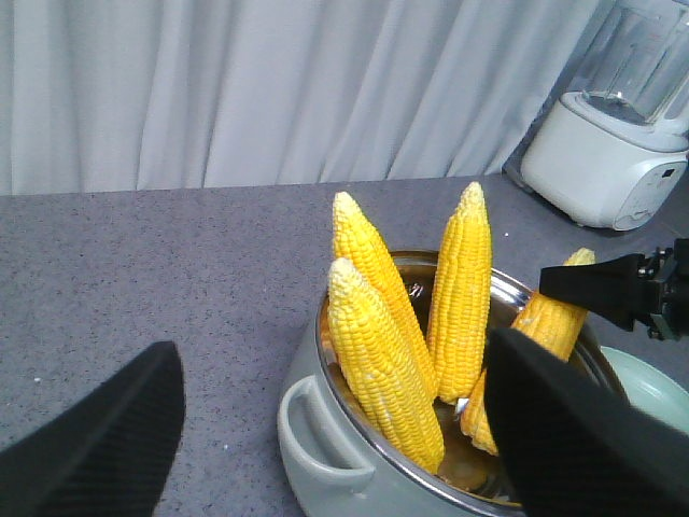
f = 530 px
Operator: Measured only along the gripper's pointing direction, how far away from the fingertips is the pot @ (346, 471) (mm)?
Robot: 133 millimetres
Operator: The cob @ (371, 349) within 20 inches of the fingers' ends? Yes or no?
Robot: Yes
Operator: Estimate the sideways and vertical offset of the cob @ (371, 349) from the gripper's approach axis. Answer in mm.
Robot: 27 millimetres right, then 112 millimetres down
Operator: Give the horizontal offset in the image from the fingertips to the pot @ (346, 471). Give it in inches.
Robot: 0.4 inches right
